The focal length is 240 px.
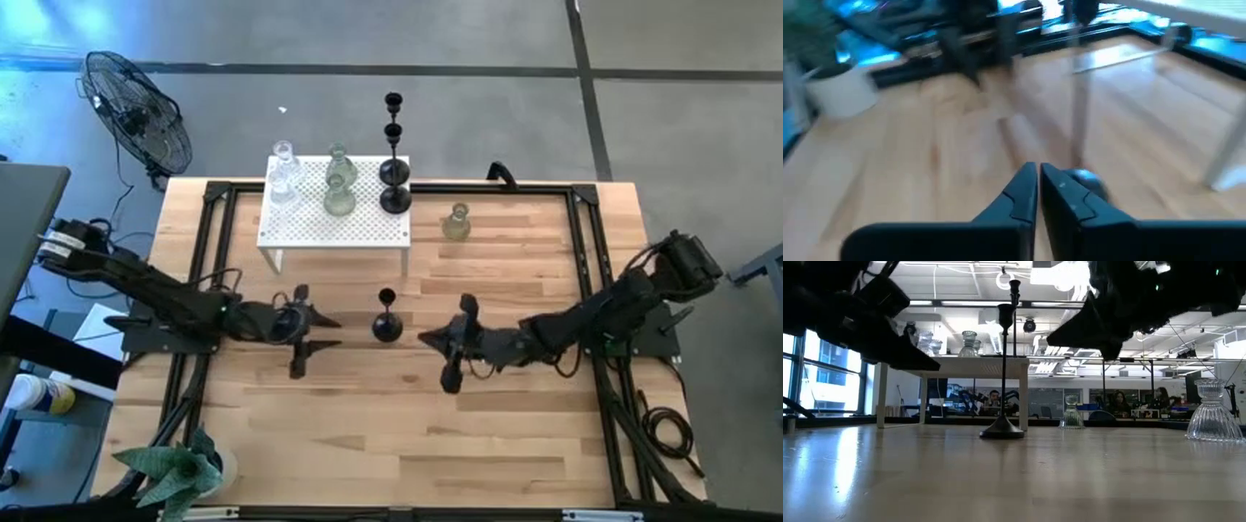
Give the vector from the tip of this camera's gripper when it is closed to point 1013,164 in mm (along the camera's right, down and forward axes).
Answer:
(-18, 24, 187)

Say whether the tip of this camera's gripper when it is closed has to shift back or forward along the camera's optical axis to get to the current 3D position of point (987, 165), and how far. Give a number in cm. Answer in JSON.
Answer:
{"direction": "forward", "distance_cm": 19.1}

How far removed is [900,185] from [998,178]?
4.91 inches

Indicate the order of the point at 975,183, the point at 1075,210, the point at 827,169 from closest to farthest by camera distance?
the point at 1075,210
the point at 975,183
the point at 827,169

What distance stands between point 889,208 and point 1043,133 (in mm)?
213

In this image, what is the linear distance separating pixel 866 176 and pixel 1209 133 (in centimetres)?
45.0

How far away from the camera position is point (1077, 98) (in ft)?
1.298

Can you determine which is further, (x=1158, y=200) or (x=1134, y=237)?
(x=1158, y=200)

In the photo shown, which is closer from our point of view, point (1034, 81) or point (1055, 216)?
point (1055, 216)

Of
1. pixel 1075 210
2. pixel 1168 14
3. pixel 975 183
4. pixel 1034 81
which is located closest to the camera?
pixel 1075 210

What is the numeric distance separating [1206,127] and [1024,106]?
260 millimetres

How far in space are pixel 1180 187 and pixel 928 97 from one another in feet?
1.396

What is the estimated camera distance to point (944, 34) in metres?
0.266

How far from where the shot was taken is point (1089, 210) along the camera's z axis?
6.3cm

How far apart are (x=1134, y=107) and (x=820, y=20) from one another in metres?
0.498

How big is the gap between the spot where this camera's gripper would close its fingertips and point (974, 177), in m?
0.193

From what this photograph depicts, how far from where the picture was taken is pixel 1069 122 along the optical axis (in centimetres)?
34.9

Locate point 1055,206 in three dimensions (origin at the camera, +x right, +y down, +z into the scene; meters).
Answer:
(0.012, 0.025, 0.077)

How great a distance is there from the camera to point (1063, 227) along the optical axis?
70mm

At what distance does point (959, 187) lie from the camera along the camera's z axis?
27.7cm

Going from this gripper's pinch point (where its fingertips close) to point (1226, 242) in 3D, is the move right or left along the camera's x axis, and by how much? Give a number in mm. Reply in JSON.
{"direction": "right", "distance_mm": 21}

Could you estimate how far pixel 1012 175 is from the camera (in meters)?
0.282

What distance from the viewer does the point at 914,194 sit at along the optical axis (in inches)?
10.85

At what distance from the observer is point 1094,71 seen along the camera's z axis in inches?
18.33

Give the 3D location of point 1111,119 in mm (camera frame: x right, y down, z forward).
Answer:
(135, -17, 344)

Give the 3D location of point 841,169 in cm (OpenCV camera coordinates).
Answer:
(-24.7, 5.5, 32.2)

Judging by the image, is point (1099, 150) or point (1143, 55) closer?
point (1099, 150)
